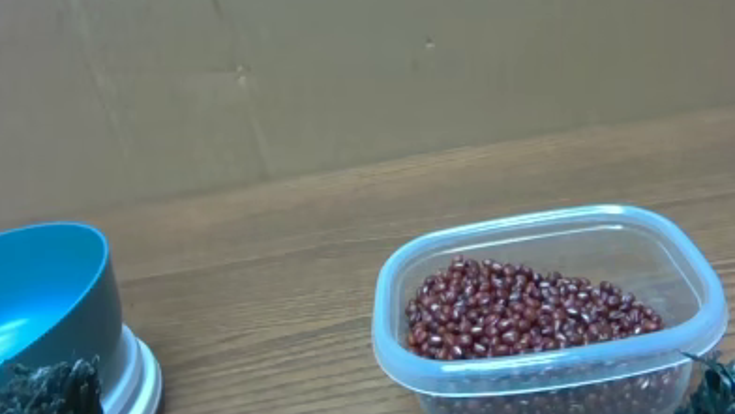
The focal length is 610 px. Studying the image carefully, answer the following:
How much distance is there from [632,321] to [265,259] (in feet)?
1.01

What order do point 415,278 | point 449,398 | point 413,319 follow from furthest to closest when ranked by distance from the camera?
point 415,278 > point 413,319 > point 449,398

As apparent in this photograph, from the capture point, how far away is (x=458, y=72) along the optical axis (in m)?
0.60

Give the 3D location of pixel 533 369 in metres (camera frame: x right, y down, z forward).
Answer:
(0.068, 0.066, 0.248)

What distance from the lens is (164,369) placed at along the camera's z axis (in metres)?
0.42

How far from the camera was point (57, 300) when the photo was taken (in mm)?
408

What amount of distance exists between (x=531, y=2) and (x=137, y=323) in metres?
0.44

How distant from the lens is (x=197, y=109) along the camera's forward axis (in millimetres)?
633

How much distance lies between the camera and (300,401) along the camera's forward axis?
0.36 meters

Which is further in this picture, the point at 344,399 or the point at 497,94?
the point at 497,94

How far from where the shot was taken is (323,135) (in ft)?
2.09

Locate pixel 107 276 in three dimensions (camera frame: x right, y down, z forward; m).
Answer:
(-0.141, 0.037, 0.341)

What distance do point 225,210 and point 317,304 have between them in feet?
0.71

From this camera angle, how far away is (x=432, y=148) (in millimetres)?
635

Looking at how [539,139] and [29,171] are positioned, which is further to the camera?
[29,171]

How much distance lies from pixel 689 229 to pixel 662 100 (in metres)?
0.22

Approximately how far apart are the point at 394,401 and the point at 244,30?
15.64 inches

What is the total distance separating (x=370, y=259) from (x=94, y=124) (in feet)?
1.17

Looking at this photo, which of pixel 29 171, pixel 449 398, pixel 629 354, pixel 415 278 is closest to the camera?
pixel 629 354

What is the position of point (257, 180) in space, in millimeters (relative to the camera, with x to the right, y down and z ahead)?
(-118, -29, 667)

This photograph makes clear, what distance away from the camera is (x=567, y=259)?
0.34 metres

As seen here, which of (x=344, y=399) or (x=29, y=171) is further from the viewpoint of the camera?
(x=29, y=171)

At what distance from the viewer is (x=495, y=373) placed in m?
0.25
